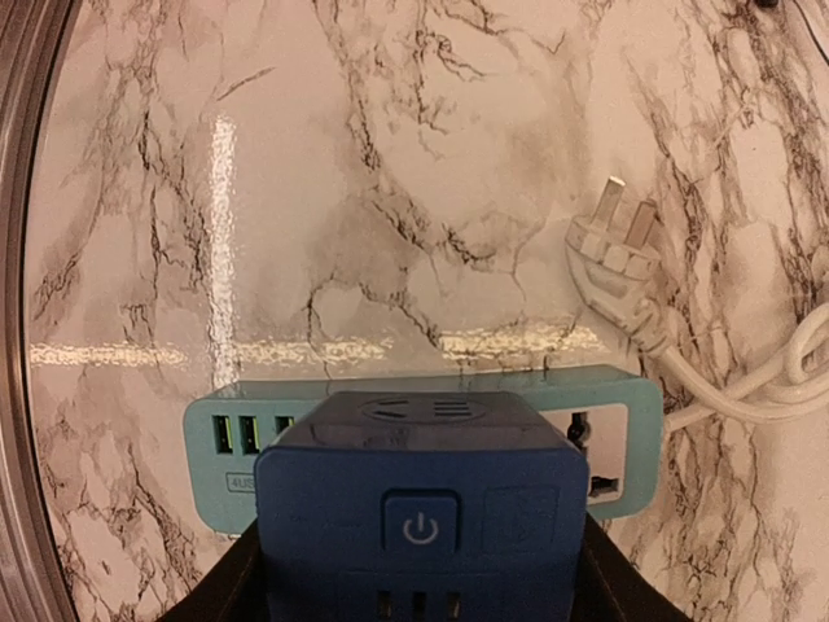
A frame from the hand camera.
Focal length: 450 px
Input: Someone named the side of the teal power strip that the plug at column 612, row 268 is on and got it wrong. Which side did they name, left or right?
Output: Left.
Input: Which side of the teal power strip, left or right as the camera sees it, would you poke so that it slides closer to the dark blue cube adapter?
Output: Left.
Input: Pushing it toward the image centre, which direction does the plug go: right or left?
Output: Left.
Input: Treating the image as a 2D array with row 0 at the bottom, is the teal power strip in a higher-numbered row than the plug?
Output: No.
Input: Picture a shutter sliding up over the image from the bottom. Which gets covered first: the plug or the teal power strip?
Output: The teal power strip.
